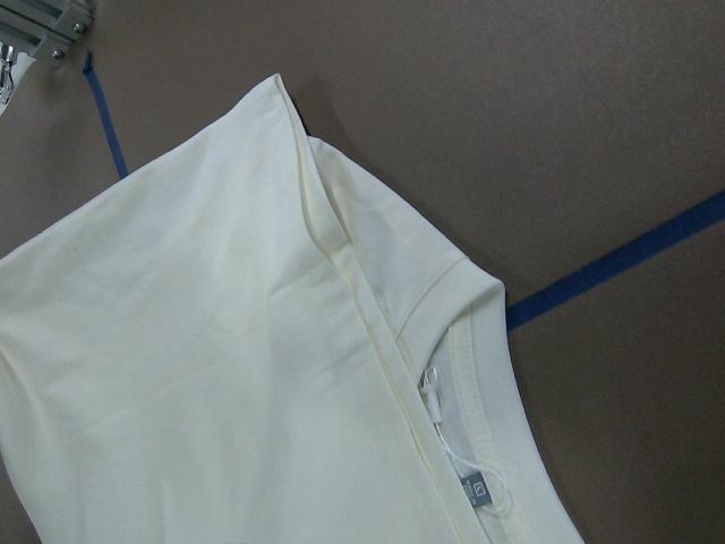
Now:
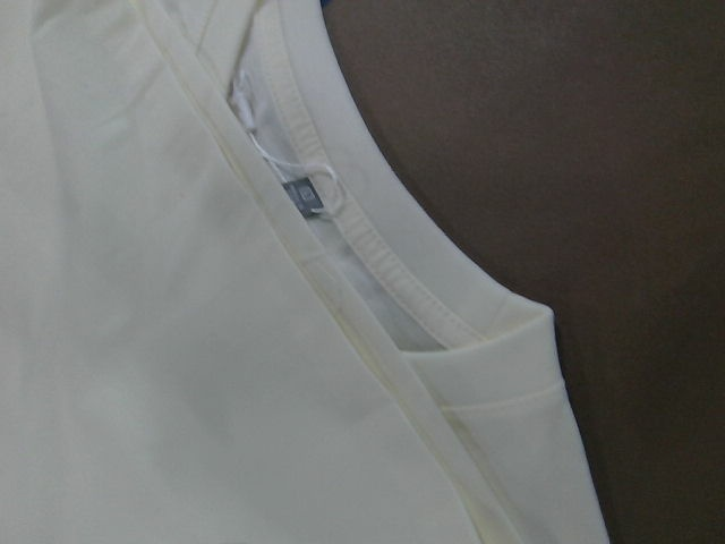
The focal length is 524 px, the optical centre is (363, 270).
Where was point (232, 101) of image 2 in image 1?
[423, 390]
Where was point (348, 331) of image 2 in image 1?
out of view
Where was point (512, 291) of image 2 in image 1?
out of view
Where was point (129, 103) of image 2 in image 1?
[335, 359]
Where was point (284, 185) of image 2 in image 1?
[461, 479]
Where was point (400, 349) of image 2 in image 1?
out of view
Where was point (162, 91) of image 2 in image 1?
[364, 359]
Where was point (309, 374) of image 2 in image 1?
out of view
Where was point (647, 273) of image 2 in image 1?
out of view
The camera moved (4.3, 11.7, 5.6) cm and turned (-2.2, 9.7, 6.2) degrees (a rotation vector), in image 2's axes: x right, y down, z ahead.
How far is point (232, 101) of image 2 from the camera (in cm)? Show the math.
In image 1: (423, 390)
Lens distortion: small
Without the rotation = (423, 390) rotated by (2.2, -9.7, -6.2) degrees = (345, 366)
Parallax in y = 366 - 101 = 265 px
Pixels from centre = 366 - 270 = 96 px
Depth = (focal length · move down - pixels from centre · move ahead) / parallax = (524 · 11.7 - 96 · 5.6) / 265 = (6130.8 - 537.6) / 265 = 5593.2 / 265 = 21.1 cm
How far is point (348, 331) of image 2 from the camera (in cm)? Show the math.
In image 1: out of view, so can't triangulate
Estimated depth ≈ 18.8 cm
